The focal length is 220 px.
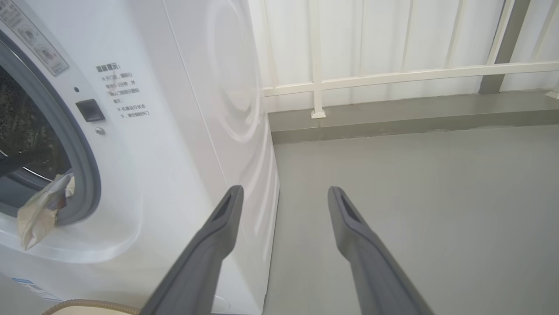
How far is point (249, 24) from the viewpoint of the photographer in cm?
49.5

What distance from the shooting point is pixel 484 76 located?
1.000m

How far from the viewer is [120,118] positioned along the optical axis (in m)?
0.197

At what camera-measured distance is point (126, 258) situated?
1.124 ft

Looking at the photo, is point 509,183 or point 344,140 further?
point 344,140

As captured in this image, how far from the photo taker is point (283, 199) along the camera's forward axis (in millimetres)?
778

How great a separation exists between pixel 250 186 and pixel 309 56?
2.801 ft

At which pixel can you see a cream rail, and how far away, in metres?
[415, 74], 0.973 metres

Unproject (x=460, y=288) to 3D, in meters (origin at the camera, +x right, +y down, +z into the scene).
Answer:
(0.384, 0.241, 0.437)

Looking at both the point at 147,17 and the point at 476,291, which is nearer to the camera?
the point at 147,17

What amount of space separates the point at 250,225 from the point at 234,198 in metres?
0.325

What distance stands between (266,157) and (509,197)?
73.5cm

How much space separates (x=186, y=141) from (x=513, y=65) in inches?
55.09

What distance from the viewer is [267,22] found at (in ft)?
3.101

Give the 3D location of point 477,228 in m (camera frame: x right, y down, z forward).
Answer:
(0.521, 0.140, 0.545)

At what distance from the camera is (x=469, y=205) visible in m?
0.613

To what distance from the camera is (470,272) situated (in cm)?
45.9

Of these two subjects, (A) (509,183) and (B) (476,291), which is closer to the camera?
(B) (476,291)
